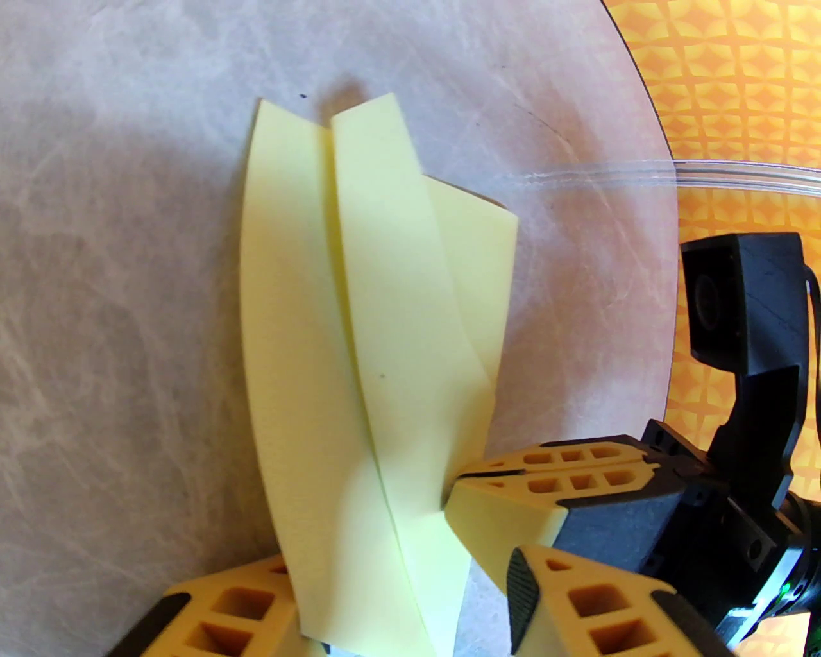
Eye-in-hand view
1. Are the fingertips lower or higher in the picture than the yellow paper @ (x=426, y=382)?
lower
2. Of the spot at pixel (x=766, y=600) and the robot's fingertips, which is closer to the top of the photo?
the robot's fingertips
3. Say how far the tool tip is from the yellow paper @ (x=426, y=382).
4.5 centimeters
